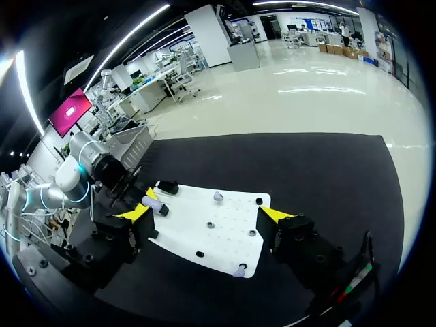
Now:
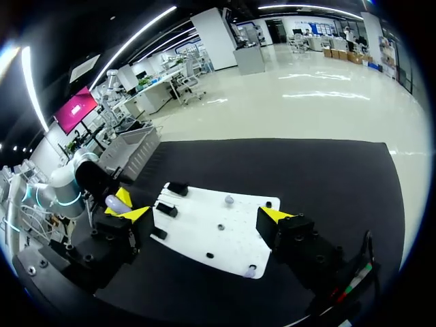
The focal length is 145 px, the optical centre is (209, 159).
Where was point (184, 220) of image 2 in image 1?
[174, 218]
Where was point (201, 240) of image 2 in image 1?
[191, 238]
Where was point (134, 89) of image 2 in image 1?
[128, 89]
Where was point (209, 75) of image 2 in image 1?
[203, 73]
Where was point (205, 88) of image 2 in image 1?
[199, 86]
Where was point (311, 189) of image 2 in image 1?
[304, 184]
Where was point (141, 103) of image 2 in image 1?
[136, 103]
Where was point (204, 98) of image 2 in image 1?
[199, 95]
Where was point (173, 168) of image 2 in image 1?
[164, 167]
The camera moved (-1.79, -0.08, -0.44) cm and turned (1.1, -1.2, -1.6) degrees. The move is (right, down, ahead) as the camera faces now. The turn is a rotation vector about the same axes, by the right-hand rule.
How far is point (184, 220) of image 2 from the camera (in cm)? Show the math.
In image 1: (174, 218)
Lens distortion: too large to triangulate
Depth ~ 29.5 cm
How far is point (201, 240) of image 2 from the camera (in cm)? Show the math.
In image 1: (191, 238)
Lens distortion: too large to triangulate
Depth ~ 25.1 cm
